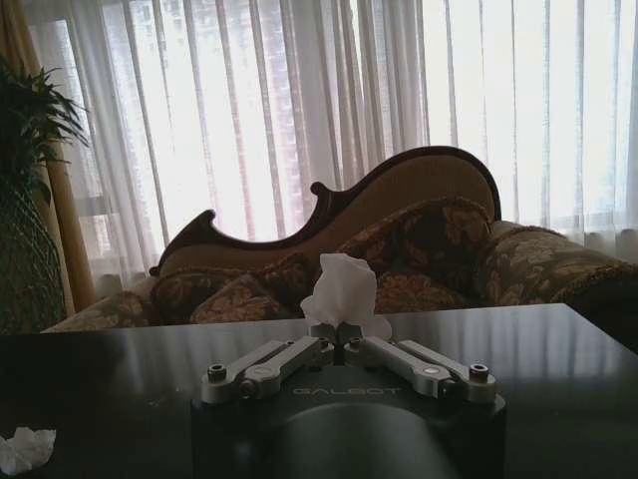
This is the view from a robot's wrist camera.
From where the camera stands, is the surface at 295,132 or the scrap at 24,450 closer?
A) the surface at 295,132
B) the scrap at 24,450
B
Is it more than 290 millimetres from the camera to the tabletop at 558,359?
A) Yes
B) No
A
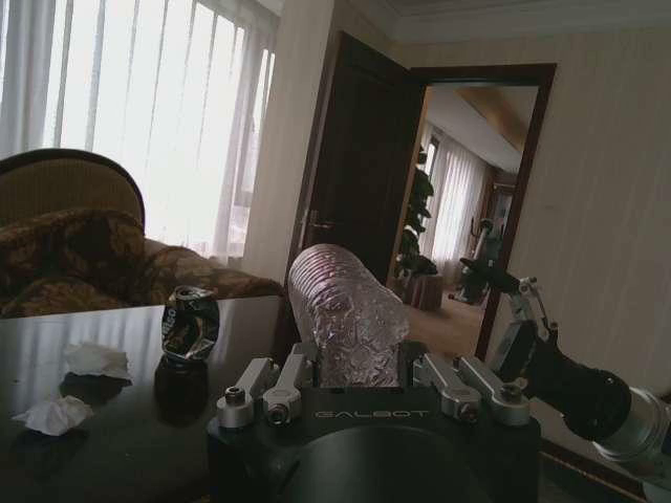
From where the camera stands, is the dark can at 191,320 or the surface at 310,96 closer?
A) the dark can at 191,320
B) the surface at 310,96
A
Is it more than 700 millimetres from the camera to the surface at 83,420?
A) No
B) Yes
A
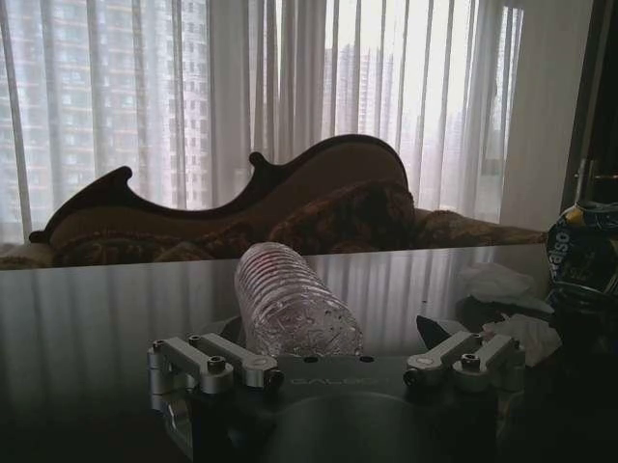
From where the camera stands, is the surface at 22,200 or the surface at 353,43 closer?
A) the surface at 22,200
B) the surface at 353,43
A
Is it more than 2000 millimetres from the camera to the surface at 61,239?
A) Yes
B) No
B
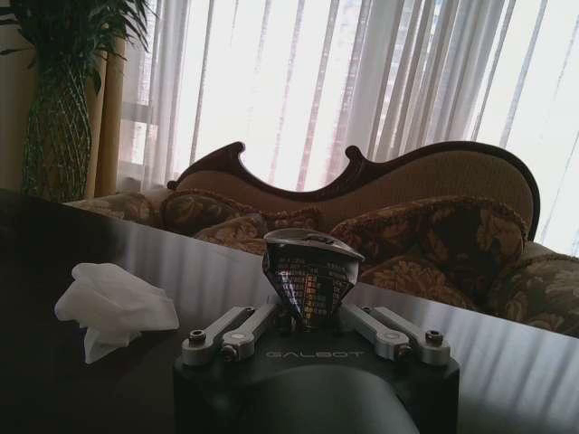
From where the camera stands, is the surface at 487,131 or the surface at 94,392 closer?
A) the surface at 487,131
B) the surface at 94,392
B
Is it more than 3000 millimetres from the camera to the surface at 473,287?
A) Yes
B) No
B
